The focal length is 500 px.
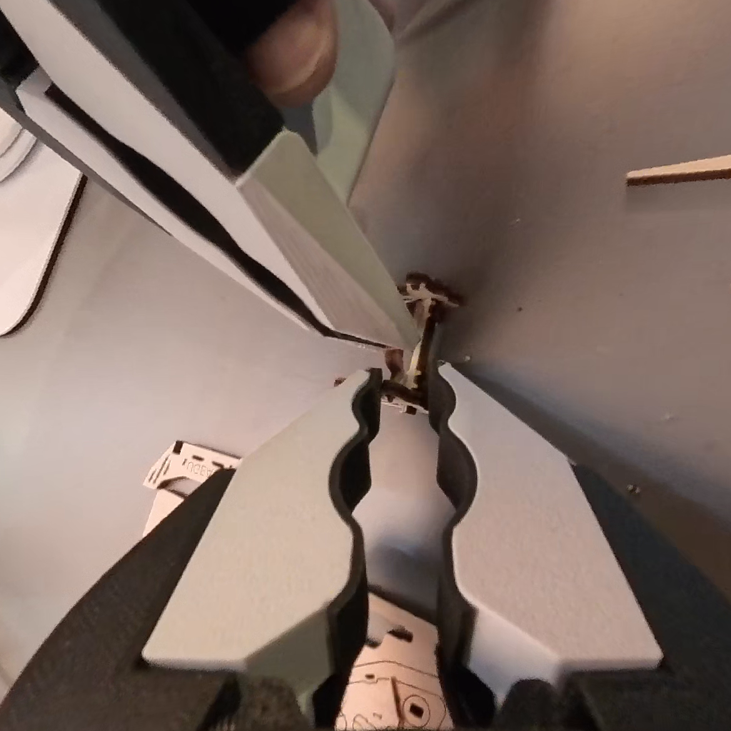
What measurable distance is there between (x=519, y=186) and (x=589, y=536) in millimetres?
114

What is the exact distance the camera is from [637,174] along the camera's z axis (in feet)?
0.445

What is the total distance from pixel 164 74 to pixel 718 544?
141 millimetres

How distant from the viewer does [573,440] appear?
0.129 metres

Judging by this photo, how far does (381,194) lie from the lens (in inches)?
7.11

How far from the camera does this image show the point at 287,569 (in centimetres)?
7.3

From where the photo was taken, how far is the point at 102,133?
0.116 meters

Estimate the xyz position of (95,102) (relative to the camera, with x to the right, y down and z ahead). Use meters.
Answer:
(-0.047, -0.046, 0.100)

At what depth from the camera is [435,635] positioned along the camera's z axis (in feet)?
0.424

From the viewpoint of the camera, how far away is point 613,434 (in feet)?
0.408

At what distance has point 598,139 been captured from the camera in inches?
5.81

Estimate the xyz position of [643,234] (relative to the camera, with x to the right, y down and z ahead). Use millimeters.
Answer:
(75, -34, 134)

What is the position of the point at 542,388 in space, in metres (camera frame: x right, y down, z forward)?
(0.050, 0.007, 0.136)

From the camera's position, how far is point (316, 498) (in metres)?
0.086
